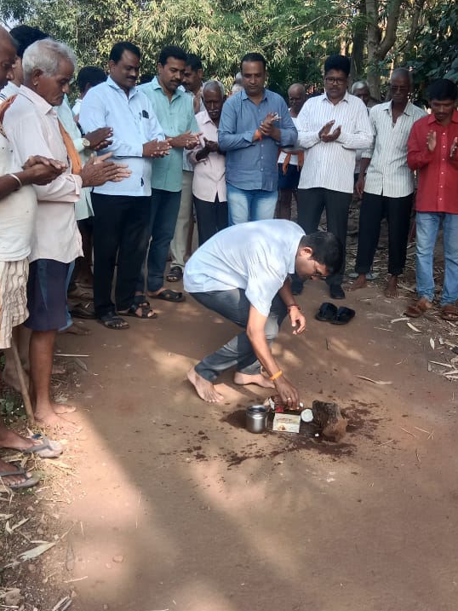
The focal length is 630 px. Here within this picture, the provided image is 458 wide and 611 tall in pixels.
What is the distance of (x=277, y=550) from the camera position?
2941 millimetres

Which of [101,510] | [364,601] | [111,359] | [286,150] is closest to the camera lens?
[364,601]

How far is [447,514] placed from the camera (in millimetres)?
3232

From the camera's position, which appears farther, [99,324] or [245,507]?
[99,324]

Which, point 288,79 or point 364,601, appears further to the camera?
point 288,79

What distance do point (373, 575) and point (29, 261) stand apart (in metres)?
2.30

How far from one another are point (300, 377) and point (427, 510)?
159cm

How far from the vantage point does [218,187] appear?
6.03 meters

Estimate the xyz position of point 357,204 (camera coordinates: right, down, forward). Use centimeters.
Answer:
(209, -164, 1022)

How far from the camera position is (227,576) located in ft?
9.12

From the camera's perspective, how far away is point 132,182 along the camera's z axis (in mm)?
4916

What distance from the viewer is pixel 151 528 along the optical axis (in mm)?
3060

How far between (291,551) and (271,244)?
5.67 feet

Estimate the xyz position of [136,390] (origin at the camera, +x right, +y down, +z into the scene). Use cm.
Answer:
(-62, 57, 435)

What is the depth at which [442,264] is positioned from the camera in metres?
7.42

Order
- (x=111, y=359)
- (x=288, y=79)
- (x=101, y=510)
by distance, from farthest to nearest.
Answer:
(x=288, y=79), (x=111, y=359), (x=101, y=510)

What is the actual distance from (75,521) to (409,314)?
3.77m

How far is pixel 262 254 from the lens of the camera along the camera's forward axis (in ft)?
12.5

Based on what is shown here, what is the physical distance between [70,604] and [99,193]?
3.07 metres

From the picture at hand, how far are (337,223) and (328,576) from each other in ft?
12.5

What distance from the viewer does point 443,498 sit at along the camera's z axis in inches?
132

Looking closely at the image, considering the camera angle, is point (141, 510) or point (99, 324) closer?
point (141, 510)

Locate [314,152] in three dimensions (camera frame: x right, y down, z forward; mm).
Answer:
(802, -1429, 5861)
